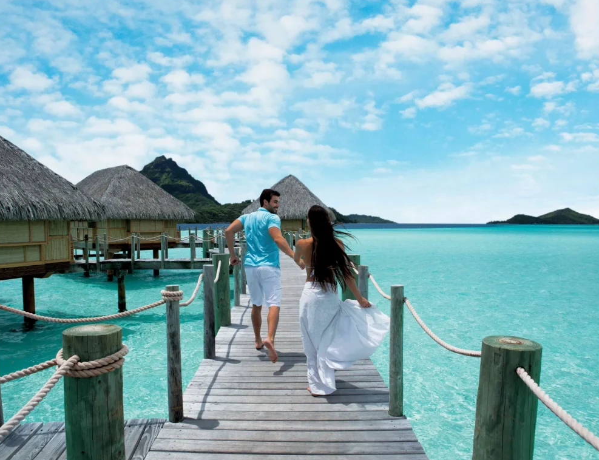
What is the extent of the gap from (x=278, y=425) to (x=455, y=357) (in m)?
7.97

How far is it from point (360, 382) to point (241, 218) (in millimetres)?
2266

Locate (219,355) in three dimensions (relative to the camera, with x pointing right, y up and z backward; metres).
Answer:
(-0.99, -1.54, -4.63)

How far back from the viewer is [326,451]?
2.72m

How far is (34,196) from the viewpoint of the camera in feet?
34.9

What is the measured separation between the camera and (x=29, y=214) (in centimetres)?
1022

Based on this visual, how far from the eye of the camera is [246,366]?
428 centimetres

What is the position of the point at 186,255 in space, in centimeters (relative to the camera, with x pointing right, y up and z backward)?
(-1063, -238, -3531)

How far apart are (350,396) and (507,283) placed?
20517 mm

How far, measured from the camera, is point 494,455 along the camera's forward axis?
1.71 m

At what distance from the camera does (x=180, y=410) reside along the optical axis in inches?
122

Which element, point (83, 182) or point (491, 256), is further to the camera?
point (491, 256)

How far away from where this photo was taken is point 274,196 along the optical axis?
13.7 ft

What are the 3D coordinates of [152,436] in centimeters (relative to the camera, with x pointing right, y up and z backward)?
(-115, -161, -294)

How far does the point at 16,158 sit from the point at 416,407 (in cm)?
1308

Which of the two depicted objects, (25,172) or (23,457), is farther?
(25,172)

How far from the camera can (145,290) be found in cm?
1735

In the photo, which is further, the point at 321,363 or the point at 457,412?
the point at 457,412

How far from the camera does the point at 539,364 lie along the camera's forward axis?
1.62 metres

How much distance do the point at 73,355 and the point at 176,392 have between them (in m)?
1.53

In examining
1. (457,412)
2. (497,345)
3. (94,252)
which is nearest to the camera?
(497,345)

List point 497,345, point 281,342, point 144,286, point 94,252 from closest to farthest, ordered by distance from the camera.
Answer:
point 497,345
point 281,342
point 144,286
point 94,252

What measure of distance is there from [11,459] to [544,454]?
671cm
